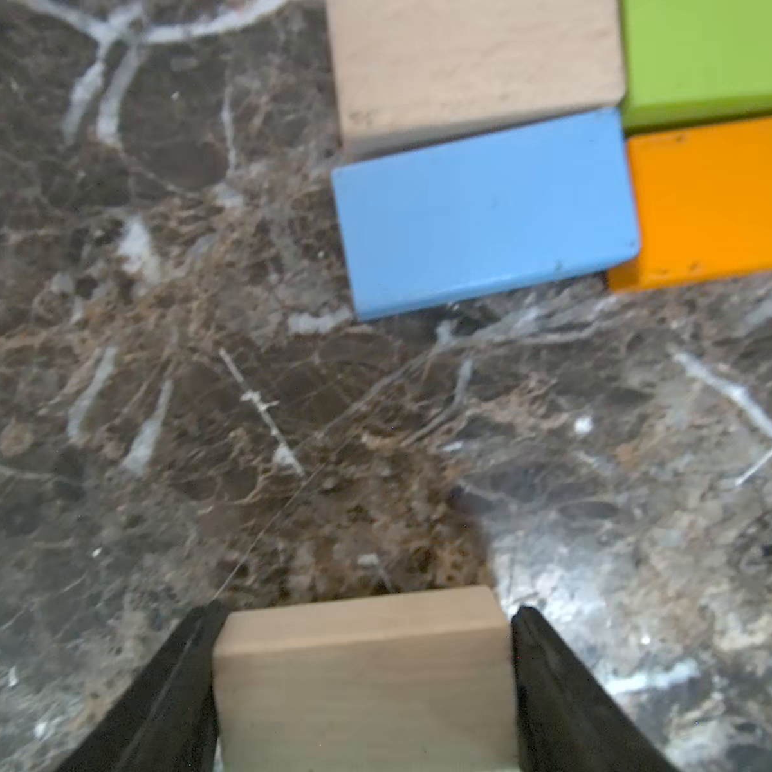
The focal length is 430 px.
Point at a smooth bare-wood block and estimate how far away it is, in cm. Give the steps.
Location: (369, 684)
Edges: (215, 698), (513, 677)
Size in the image = sqrt((513 - 215)**2 + (698 - 677)**2) = 299 px
Actual size ~ 5.7 cm
Distance = focal length * actual size / size in the image = 430 * 5.7 / 299 = 8.2 cm
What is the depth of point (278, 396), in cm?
10.6
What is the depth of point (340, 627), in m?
0.087
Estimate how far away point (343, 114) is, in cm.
8.9
